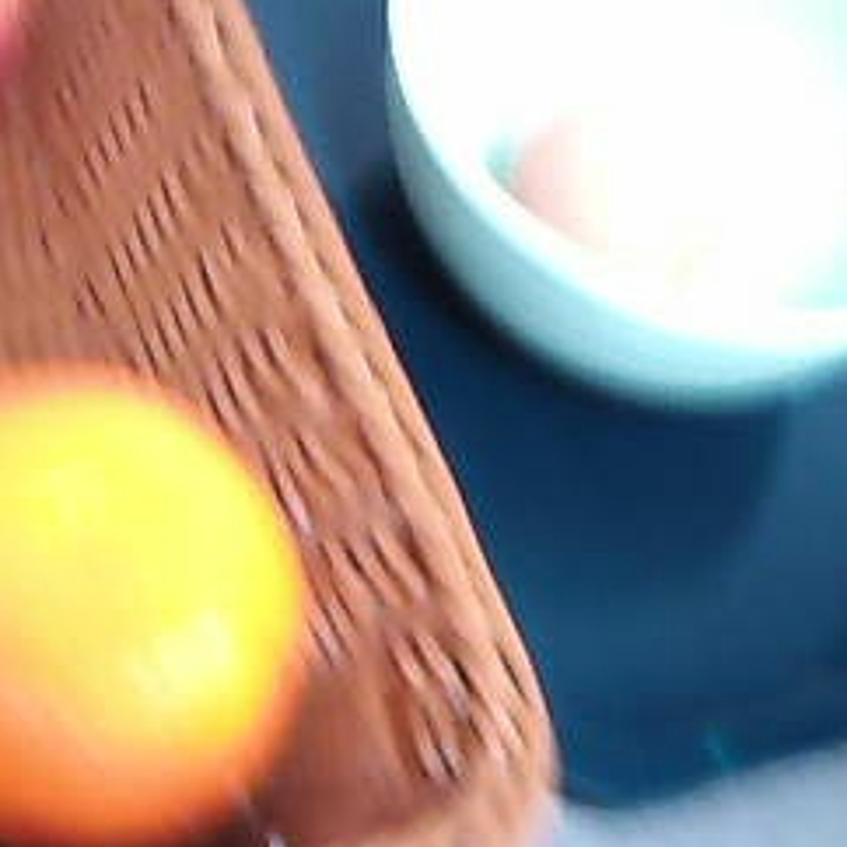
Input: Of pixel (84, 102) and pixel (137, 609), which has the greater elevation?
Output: pixel (137, 609)
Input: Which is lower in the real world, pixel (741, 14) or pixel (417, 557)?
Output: pixel (741, 14)
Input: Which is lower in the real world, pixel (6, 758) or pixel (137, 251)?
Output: pixel (137, 251)
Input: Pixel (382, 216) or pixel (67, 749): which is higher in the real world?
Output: pixel (67, 749)
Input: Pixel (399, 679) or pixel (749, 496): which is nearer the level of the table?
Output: pixel (749, 496)
